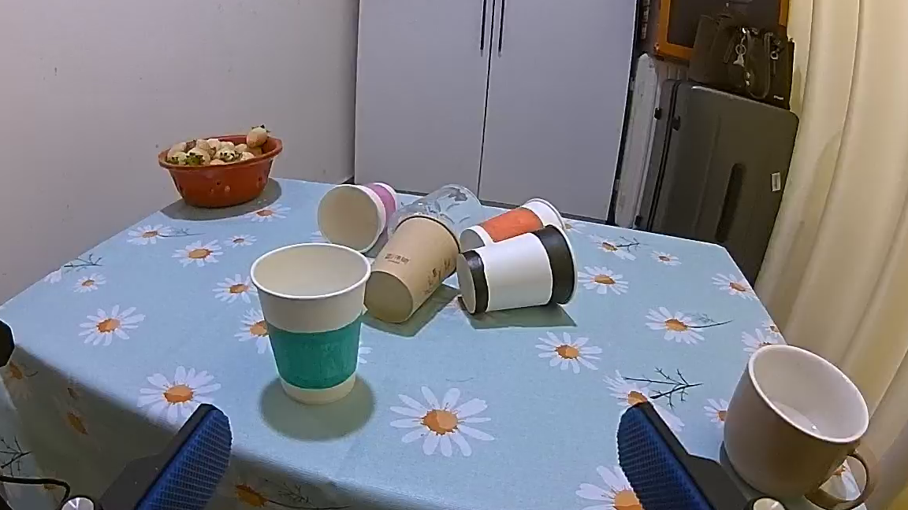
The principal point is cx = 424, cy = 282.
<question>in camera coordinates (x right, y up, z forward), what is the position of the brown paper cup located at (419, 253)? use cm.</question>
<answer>(0.0, 2.0, 40.6)</answer>
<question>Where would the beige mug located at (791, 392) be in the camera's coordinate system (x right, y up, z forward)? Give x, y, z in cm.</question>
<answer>(27.4, -8.5, 27.2)</answer>
